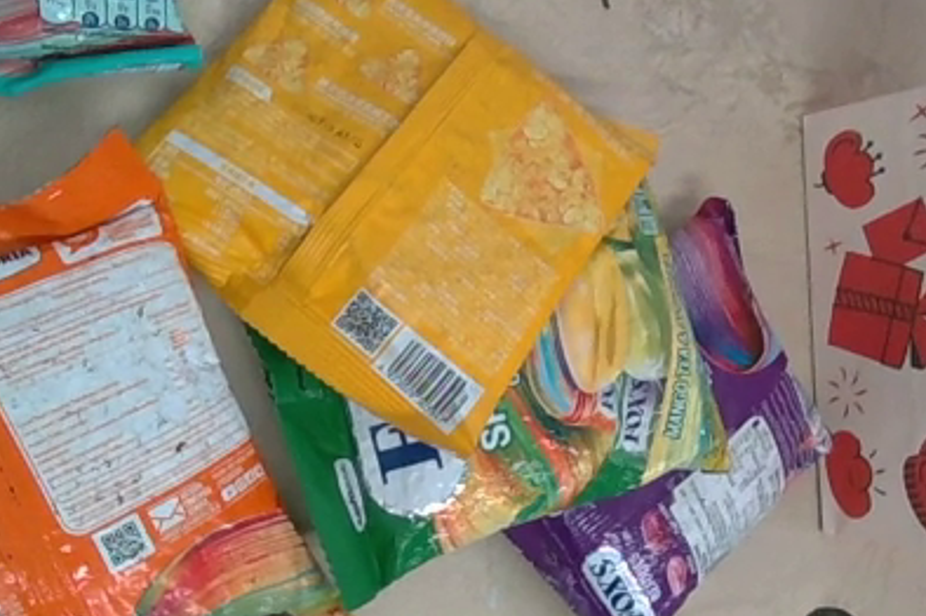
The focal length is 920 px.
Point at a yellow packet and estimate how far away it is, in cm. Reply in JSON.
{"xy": [311, 88], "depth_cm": 27.7}
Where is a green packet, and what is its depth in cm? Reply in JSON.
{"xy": [609, 410], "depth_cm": 31.9}
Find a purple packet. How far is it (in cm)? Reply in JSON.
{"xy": [626, 558], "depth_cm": 34.9}
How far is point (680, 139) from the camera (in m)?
0.405
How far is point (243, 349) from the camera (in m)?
0.286
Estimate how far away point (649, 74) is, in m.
0.394
